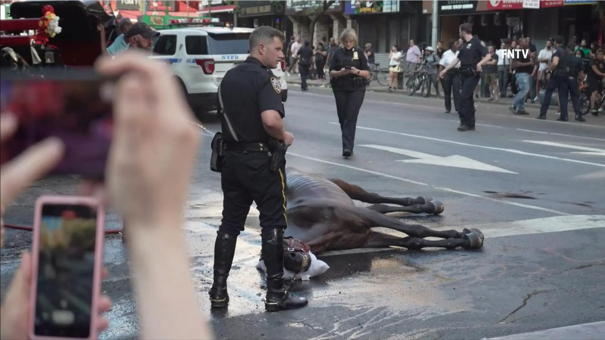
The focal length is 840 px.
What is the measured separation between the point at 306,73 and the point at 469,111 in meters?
14.9

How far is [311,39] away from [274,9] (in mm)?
11170

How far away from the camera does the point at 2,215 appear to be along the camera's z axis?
130 centimetres

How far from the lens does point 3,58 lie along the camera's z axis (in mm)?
8125

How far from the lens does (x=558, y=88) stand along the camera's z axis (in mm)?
19141

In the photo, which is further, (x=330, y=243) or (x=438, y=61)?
(x=438, y=61)

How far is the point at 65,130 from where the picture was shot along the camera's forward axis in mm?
1153

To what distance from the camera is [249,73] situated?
216 inches

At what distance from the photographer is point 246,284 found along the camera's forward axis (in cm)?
619

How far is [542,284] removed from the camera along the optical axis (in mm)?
6195

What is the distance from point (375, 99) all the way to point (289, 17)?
2663 centimetres

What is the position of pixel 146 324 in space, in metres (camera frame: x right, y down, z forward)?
(-0.23, 0.22, 1.21)

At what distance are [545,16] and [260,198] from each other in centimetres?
2888

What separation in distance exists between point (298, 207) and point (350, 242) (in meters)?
0.54

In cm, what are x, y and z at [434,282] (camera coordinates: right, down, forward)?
(98, 84, 625)

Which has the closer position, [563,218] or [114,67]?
[114,67]

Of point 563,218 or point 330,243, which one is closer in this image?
point 330,243

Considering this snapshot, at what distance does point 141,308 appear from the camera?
1.21m

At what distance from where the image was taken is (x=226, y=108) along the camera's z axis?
549 centimetres

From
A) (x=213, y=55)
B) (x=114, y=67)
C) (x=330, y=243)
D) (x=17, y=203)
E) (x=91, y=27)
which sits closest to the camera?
(x=114, y=67)

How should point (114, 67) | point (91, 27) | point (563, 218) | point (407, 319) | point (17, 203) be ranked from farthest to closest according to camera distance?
1. point (91, 27)
2. point (563, 218)
3. point (407, 319)
4. point (17, 203)
5. point (114, 67)

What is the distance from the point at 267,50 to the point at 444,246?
8.50ft

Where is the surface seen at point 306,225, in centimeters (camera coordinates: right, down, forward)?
(3, 46, 690)
